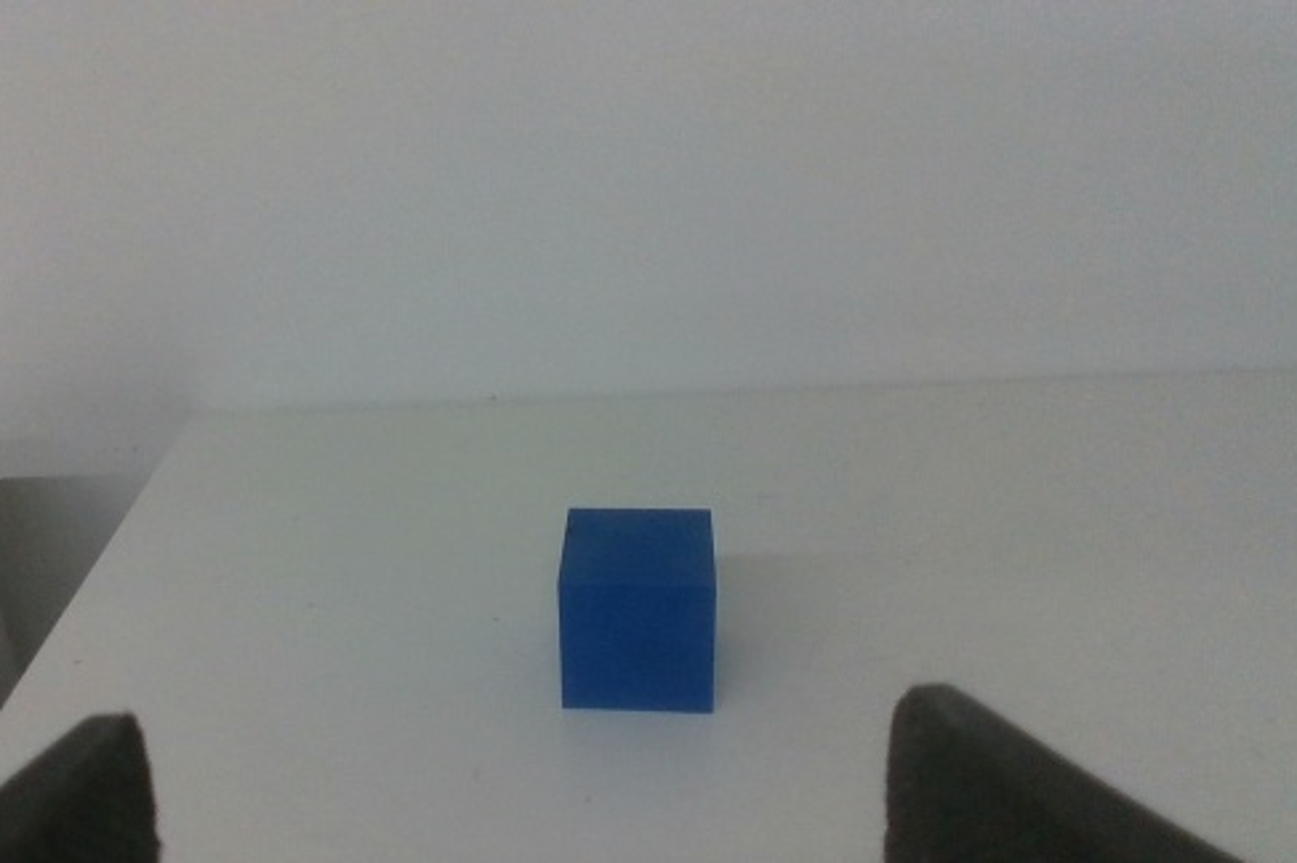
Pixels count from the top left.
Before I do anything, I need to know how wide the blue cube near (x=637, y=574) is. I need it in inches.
Looks like 2.0 in.
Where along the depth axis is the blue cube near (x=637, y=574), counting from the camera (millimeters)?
389 mm.
